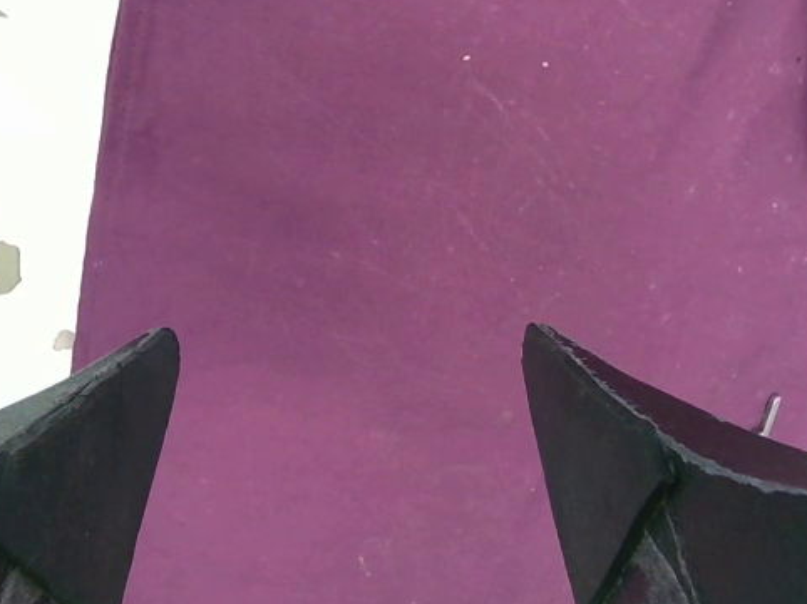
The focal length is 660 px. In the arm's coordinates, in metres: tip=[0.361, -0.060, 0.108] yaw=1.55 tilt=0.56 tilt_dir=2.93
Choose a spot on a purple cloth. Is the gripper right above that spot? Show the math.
Purple cloth: pixel (456, 82)
Going straight down, the gripper lands at: (332, 222)
Error right in the picture ≈ 0.043 m
Error up in the picture ≈ 0.049 m
Picture right, in the arm's axes = (cos(yaw), sin(yaw)) = (cos(1.55), sin(1.55)) = (0.021, 1.000)
Picture up, in the arm's axes = (-sin(yaw), cos(yaw)) = (-1.000, 0.021)
Move = error right · picture right + error up · picture up = 0.043 · (0.021, 1.000) + 0.049 · (-1.000, 0.021) = (-0.048, 0.044) m
Goal = tip + move = (0.361, -0.060) + (-0.048, 0.044) = (0.313, -0.016) m
Length of the move = √((-0.048)² + 0.044²) = 0.065 m
Lined up (within 0.02 m)? 0.065 ≥ 0.02, so no
